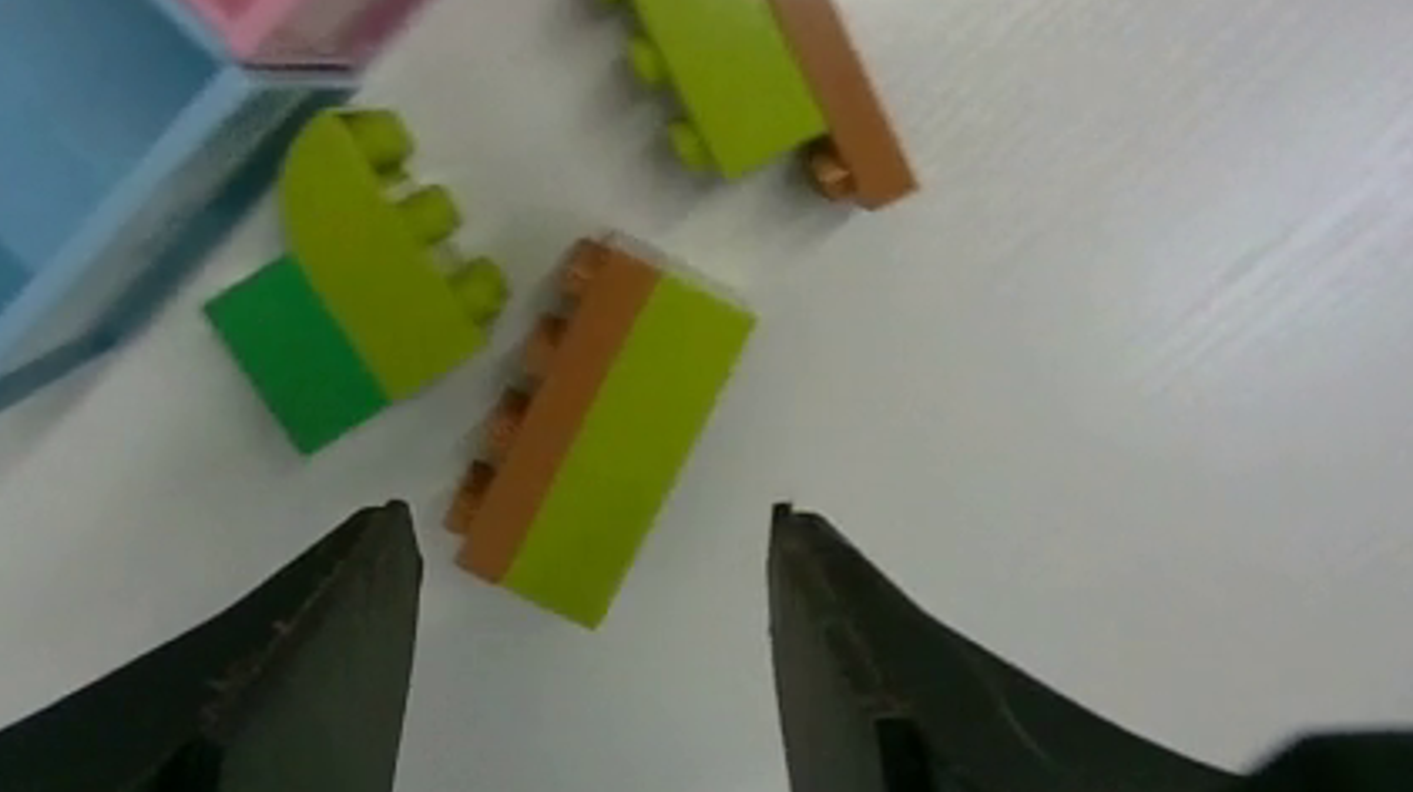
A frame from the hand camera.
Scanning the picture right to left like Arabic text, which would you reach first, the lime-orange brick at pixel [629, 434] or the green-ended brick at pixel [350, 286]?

the lime-orange brick

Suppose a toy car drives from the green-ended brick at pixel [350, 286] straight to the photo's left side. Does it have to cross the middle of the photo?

no

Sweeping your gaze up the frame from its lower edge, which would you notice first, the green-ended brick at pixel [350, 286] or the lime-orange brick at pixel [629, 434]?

the lime-orange brick

